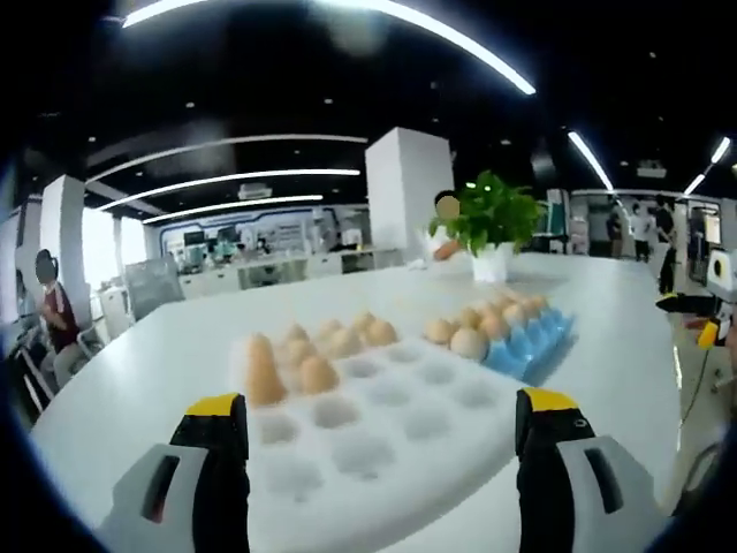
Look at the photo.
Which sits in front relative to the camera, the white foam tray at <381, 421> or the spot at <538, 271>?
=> the white foam tray at <381, 421>
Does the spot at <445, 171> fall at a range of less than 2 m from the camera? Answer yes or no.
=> no
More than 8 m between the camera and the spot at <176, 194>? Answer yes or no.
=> no
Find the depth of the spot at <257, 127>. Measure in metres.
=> about 2.58 m
